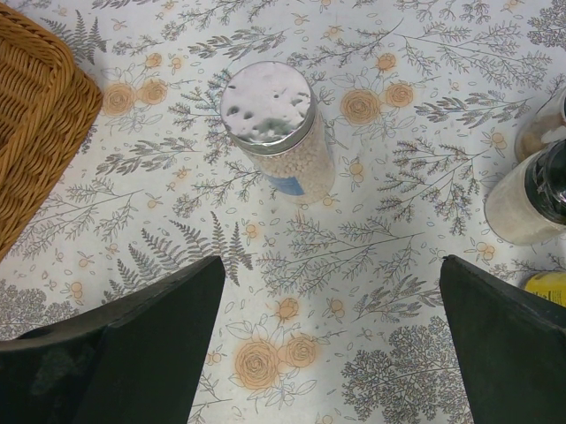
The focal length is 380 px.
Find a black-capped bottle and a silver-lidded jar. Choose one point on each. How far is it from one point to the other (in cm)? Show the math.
Black-capped bottle: pixel (563, 190), depth ≈ 24.0 cm
Silver-lidded jar: pixel (271, 118), depth ≈ 22.6 cm
Gap in the image plane ≈ 18.6 cm
Depth gap = 24.0 - 22.6 = 1.4 cm
Straight-line distance = sqrt(gap in the image plane^2 + depth gap^2) = sqrt(18.6^2 + 1.4^2) = 18.7 cm
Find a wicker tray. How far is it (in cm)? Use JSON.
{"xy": [24, 68], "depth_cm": 42.0}
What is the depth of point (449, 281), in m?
0.138
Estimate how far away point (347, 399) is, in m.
0.331
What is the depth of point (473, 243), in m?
0.348
